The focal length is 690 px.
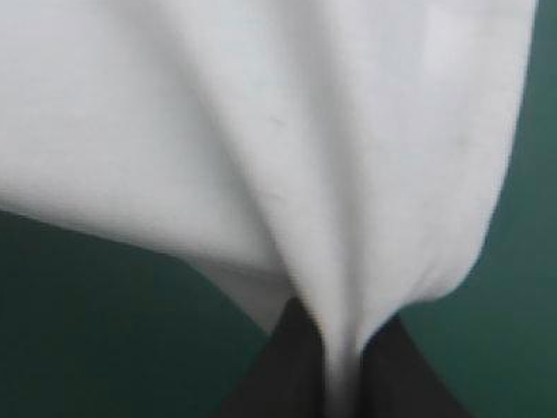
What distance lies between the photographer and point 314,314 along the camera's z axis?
0.11 meters

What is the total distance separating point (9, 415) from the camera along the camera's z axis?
251 mm

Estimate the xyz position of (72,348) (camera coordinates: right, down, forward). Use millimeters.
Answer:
(-69, 46, 245)

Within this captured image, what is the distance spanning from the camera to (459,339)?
229mm

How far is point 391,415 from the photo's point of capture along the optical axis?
0.08m

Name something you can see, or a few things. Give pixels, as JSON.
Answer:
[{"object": "T-shirt", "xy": [206, 44]}]

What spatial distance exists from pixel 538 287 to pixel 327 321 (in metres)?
0.14

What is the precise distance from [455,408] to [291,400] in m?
0.02

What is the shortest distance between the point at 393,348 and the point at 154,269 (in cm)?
14.8

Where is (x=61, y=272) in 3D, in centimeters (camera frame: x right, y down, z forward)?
(-7.2, 2.1, 24.0)

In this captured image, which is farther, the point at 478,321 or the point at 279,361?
the point at 478,321

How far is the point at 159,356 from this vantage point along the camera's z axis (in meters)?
0.24

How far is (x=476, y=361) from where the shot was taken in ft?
0.75

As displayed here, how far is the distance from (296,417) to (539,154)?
0.524ft

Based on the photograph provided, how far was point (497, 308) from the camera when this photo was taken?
225 millimetres

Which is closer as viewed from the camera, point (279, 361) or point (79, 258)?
point (279, 361)

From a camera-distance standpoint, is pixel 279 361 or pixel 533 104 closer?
pixel 279 361

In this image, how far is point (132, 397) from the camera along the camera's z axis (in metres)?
0.25
